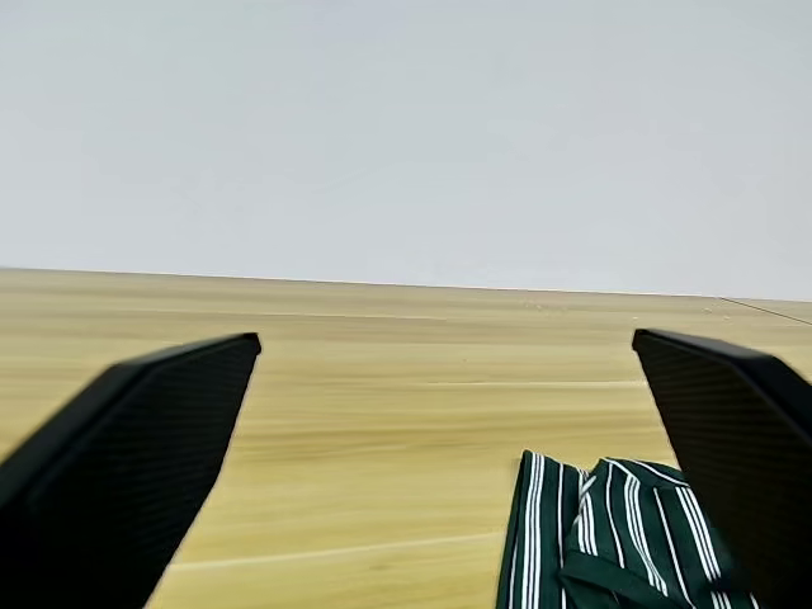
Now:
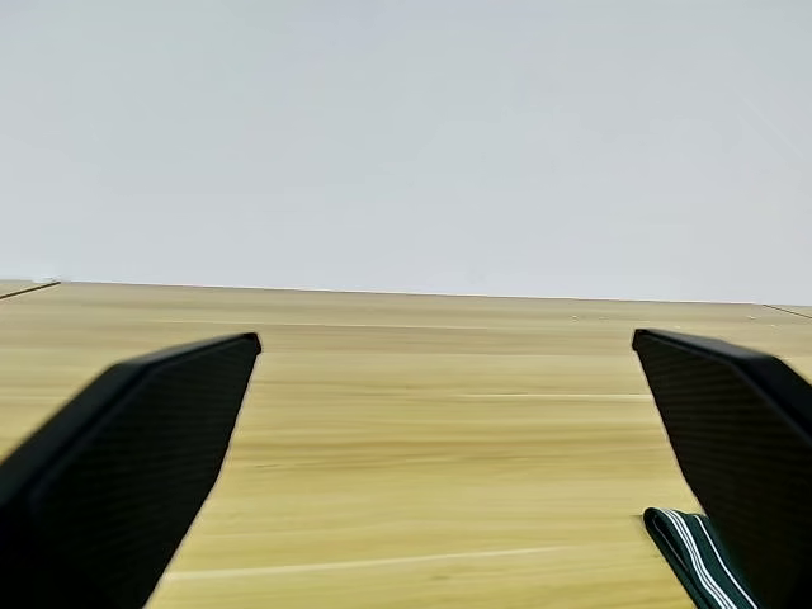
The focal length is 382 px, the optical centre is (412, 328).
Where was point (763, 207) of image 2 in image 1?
[719, 202]
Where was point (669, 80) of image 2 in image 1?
[632, 74]
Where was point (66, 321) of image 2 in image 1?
[5, 309]
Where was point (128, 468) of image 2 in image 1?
on the gripper
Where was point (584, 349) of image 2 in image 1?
[545, 339]
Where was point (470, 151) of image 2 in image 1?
[436, 139]
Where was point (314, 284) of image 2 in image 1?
[276, 273]
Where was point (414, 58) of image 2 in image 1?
[378, 41]
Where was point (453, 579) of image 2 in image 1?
[397, 567]
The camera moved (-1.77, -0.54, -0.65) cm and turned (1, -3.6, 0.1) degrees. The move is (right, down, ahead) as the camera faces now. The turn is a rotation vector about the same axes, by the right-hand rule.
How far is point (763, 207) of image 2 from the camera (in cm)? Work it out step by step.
Same point in image 1: (719, 202)
Lens distortion: small
Corrected for the turn = (719, 202) rotated by (-1, 3.6, -0.1) degrees = (758, 202)
Parallax in x = 758 - 763 = -5 px, too small to triangulate
Estimated depth ≈ 74.7 cm
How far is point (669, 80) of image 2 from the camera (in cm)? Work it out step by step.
Same point in image 1: (632, 74)
Lens distortion: small
Corrected for the turn = (632, 74) rotated by (-1, 3.6, -0.1) degrees = (662, 73)
Parallax in x = 662 - 669 = -7 px, too small to triangulate
Estimated depth ≈ 65.6 cm
